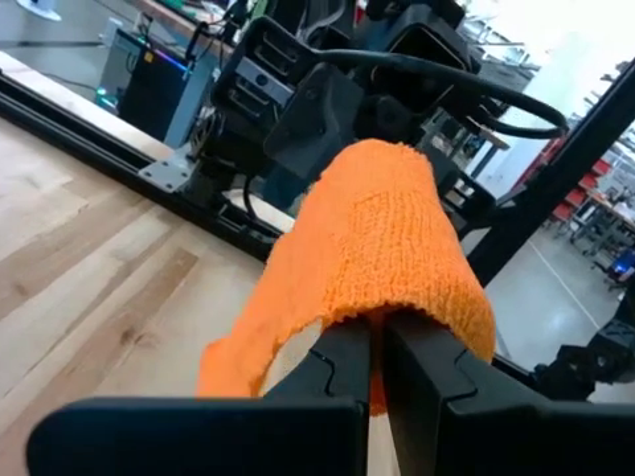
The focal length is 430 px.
Depth check: is the point at (16,280) in front of the point at (86,113) from the camera's point of view? Reply YES or NO. YES
Depth check: is the point at (25,57) in front of the point at (512,28) from the camera's point of view? Reply YES or NO. YES
Depth check: is the point at (512,103) in front of the point at (192,119) from the camera's point of view? Reply YES or NO. YES
Find the distance between the point at (25,57) and the point at (277,74). 121.9 inches
How far would I have to move to get from the point at (512,28) to the point at (192,119) in a straight line? 146.7 inches
how far the point at (16,280) from the point at (86,113) 14.7 inches
